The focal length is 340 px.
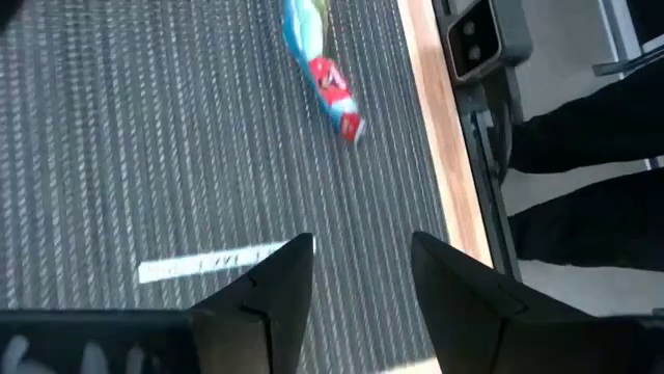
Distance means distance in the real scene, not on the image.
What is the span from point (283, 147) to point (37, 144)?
0.143m

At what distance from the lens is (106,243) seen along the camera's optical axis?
19.4 cm

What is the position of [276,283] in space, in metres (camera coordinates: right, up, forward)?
(-0.012, -0.020, 0.071)

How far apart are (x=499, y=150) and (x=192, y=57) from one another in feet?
0.758

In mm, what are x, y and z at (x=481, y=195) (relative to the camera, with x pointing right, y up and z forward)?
(114, -4, 258)

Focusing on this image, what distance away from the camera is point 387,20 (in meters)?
0.263

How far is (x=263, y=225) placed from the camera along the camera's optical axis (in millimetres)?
216

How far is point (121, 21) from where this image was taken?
0.711ft

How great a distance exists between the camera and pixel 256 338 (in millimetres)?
53

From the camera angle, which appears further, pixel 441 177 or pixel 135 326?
pixel 441 177

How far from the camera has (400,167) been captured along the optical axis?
246mm

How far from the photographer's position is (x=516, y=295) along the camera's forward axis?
0.213ft

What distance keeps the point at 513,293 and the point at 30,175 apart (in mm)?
246

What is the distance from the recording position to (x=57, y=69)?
20.3 centimetres

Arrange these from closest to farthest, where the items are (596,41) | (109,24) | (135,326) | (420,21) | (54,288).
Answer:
(135,326)
(54,288)
(109,24)
(420,21)
(596,41)

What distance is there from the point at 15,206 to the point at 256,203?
13.3 cm

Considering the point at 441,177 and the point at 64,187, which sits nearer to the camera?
the point at 64,187

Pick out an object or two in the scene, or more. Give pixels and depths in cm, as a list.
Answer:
- thin white strip (213, 264): 20.6 cm
- bar (324, 72): 20.8 cm
